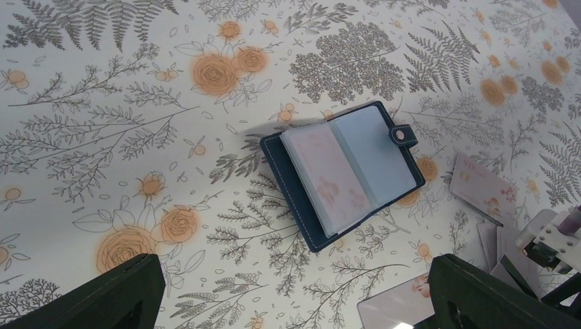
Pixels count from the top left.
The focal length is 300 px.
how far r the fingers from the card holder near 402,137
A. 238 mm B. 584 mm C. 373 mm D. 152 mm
A. 238 mm
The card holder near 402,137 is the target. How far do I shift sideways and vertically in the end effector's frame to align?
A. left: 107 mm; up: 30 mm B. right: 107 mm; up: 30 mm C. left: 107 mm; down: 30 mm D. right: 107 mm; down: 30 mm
D. right: 107 mm; down: 30 mm
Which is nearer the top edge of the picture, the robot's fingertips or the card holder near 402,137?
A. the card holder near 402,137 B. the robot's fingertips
A. the card holder near 402,137
